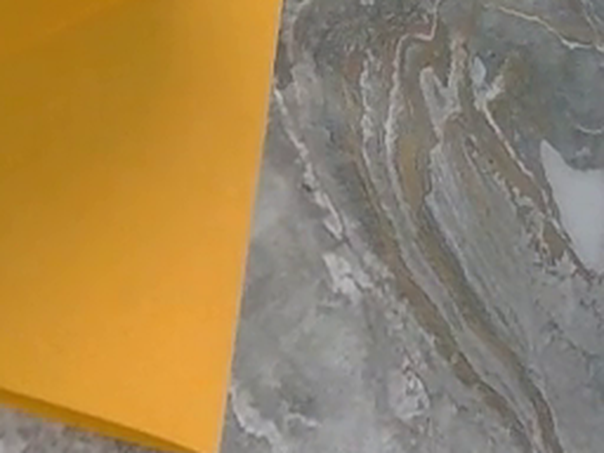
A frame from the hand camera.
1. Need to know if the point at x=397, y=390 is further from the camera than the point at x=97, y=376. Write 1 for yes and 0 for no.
1
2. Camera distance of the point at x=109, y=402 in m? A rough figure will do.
Approximately 0.07 m.
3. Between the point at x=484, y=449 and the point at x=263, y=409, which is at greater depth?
The point at x=484, y=449.
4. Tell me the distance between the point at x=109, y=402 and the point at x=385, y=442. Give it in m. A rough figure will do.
Approximately 0.04 m.
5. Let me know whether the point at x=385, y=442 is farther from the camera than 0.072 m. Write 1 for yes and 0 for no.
1
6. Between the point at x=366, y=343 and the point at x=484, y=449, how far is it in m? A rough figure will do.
Approximately 0.02 m.
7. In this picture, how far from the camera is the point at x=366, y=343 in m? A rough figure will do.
Approximately 0.10 m.
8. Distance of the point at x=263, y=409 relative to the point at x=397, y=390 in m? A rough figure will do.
Approximately 0.02 m.
